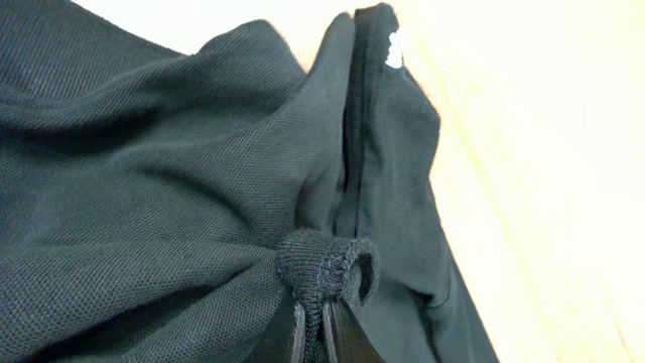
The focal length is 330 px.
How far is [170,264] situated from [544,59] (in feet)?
1.12

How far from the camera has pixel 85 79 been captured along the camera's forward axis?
0.13m

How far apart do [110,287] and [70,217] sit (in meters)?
0.04

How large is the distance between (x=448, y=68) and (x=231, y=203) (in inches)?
8.43

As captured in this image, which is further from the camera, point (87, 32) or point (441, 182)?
point (441, 182)

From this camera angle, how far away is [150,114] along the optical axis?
0.12 m

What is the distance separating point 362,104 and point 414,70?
10.3 cm

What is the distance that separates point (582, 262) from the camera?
0.29 m

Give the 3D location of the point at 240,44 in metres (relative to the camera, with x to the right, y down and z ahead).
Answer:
(-0.025, -0.043, 0.104)

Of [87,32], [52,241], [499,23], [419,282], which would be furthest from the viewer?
[499,23]

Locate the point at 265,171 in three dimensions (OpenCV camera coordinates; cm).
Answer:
(-1.7, -0.3, 10.3)

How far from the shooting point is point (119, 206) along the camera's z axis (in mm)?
114

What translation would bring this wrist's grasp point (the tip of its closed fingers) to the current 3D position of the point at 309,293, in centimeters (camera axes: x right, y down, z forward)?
(-0.2, -0.5, -0.8)

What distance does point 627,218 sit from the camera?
28.4 centimetres

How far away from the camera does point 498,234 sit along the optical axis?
0.25 m

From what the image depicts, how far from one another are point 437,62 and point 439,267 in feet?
0.51

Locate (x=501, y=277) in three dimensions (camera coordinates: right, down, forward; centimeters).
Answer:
(13.5, 7.2, 24.0)

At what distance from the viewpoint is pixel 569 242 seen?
0.952ft

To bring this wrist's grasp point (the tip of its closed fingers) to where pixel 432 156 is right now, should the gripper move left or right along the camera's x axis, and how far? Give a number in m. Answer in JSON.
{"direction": "right", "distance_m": 0.055}

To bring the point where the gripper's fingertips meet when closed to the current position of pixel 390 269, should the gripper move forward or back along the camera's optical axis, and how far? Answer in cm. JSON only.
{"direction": "forward", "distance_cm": 6.8}

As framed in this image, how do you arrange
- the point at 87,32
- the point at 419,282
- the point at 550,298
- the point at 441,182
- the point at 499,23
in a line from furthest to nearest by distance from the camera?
the point at 499,23 → the point at 550,298 → the point at 441,182 → the point at 419,282 → the point at 87,32

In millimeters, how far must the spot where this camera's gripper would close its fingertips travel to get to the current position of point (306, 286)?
8

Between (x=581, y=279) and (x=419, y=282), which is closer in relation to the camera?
(x=419, y=282)

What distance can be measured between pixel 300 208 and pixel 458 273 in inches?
5.00

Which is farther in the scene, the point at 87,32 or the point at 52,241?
the point at 87,32

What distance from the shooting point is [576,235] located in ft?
0.97

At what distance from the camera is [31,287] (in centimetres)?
7.9
